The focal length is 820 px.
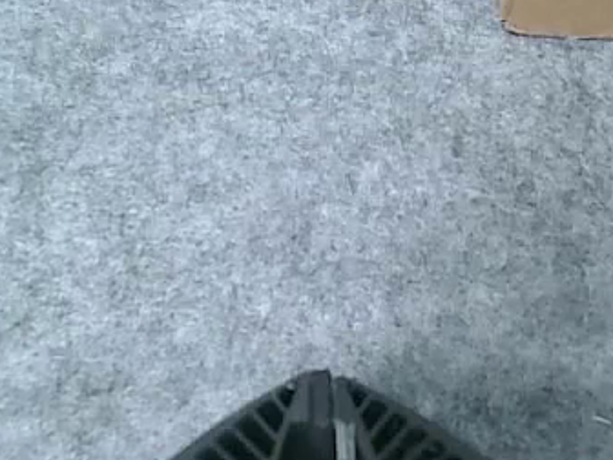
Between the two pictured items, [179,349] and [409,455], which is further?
[179,349]

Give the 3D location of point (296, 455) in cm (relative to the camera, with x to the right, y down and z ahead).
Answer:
(-0.1, 3.2, 11.6)

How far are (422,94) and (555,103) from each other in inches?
1.34

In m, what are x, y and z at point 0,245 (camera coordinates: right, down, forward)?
(-0.066, 0.003, 0.186)

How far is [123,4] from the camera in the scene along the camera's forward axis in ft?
0.71

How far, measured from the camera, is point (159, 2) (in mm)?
218

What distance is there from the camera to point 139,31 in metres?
0.21

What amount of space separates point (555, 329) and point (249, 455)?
9.2 cm

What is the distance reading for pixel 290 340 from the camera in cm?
17.7

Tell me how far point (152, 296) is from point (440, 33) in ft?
0.33

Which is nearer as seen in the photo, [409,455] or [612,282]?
[409,455]

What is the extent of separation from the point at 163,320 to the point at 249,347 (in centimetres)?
1.9

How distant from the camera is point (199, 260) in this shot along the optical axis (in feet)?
0.61

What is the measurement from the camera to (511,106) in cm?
20.5

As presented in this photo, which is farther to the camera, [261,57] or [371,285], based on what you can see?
[261,57]

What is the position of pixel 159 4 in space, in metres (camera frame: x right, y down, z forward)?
(-0.037, -0.058, 0.217)

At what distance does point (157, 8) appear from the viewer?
217mm

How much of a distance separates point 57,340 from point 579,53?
0.479ft

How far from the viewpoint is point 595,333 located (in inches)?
6.99

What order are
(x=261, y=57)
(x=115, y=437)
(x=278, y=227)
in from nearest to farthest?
(x=115, y=437) → (x=278, y=227) → (x=261, y=57)

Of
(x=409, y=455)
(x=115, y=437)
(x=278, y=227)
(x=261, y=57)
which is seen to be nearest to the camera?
(x=409, y=455)

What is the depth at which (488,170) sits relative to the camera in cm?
19.6

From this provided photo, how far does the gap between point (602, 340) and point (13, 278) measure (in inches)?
5.06
